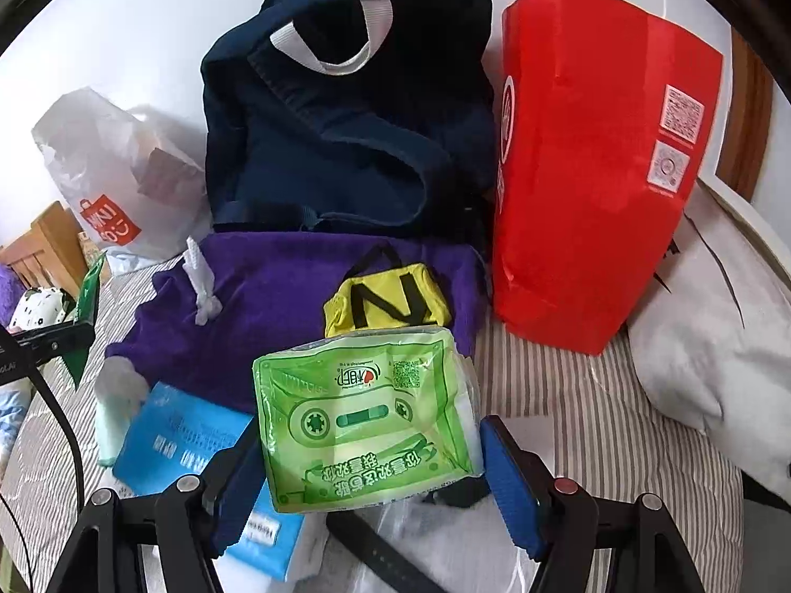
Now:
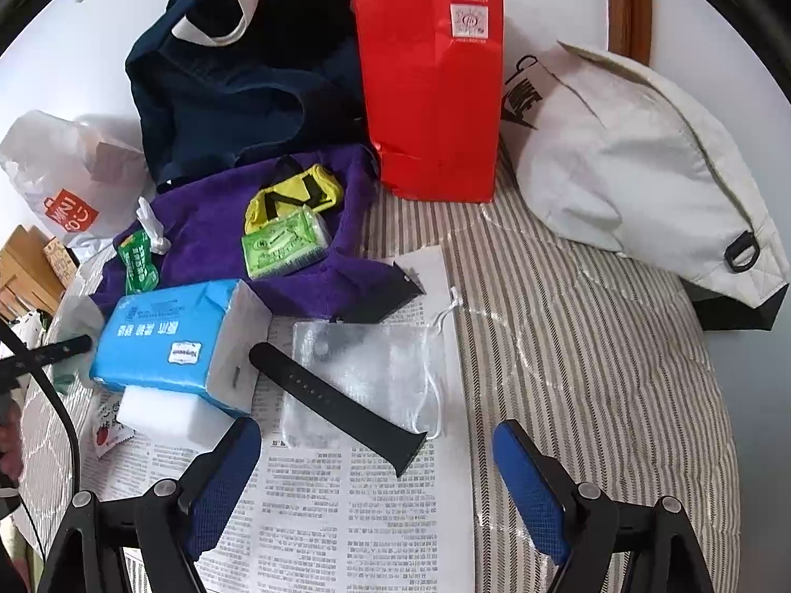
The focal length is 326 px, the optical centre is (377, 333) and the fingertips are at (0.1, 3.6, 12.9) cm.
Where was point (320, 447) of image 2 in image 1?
out of view
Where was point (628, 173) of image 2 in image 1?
[748, 380]
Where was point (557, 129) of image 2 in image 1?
[695, 305]
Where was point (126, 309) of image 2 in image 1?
[165, 410]
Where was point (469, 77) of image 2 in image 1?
[642, 230]
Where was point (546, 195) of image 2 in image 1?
[659, 369]
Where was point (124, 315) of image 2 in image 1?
[163, 421]
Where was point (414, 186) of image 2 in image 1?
[529, 324]
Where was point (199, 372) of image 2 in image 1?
[278, 558]
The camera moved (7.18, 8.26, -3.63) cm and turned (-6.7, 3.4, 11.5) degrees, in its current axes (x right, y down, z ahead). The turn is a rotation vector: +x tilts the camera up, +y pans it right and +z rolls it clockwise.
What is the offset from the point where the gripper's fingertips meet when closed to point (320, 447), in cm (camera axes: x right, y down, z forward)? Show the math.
Match in image 1: out of view, so can't triangulate
Depth by eye ≈ 19.8 cm
Right of the camera ≈ -3.7 cm
Down from the camera ≈ 7.3 cm
Offset = (right, down, depth) - fingertips = (-3.7, 7.3, 19.8) - (0.1, 3.6, 12.9) = (-3.8, 3.7, 6.9) cm
Between the fingers? no
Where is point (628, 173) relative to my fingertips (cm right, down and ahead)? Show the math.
Match in image 1: (748, 380)
Lens distortion: too large to triangulate
Depth by eye ≈ 15.9 cm
Right of the camera ≈ 18.0 cm
Down from the camera ≈ -11.4 cm
Offset = (right, down, depth) - fingertips = (18.0, -11.4, 15.9) - (0.1, 3.6, 12.9) = (17.9, -15.0, 3.0) cm
Between the fingers? no
